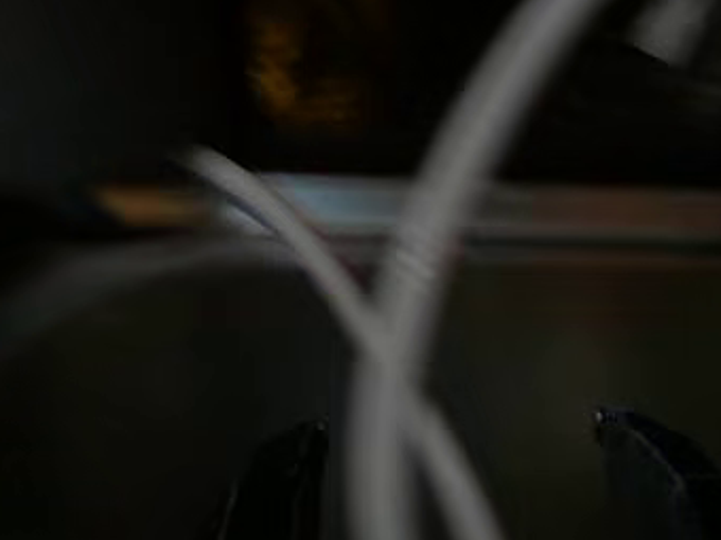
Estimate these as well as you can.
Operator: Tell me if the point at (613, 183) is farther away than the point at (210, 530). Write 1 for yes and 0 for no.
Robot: 1
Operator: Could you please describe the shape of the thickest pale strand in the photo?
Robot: Long, thin and curved
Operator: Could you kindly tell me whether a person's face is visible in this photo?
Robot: No, there isn't one.
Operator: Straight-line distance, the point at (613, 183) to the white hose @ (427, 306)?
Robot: 15.7 cm
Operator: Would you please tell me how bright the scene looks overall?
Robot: Very dark and dim
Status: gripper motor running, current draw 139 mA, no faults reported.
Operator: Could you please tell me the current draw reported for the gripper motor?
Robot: The gripper motor's reported current draw is 139 mA.
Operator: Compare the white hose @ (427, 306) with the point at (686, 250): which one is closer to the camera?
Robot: the white hose @ (427, 306)
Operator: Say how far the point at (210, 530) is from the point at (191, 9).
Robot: 24.8 cm
